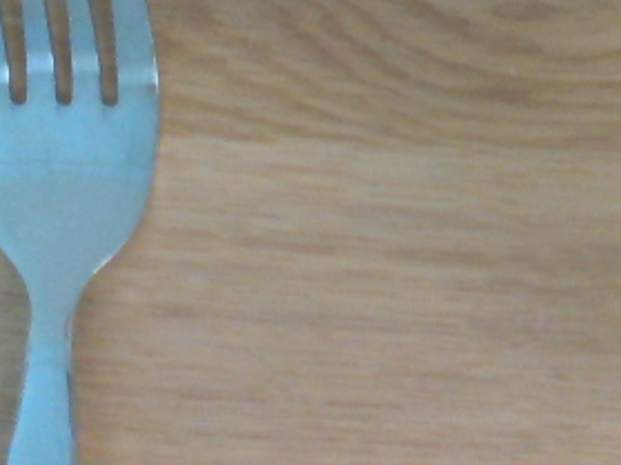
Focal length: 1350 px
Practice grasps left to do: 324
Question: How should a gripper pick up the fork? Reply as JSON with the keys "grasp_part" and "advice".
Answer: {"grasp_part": "handle", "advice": "Close the gripper across the narrow handle and lift gently, keeping clear of the tines."}

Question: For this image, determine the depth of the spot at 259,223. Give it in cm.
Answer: ~20.6cm

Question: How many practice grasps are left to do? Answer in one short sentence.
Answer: There are 324 practice grasps left to do.

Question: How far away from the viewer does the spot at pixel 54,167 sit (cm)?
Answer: ~20.4cm

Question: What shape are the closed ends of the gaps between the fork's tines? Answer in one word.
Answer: Rounded

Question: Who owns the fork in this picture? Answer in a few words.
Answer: Can't tell from the photo.

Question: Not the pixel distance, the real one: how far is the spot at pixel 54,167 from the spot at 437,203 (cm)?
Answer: ~5.7cm

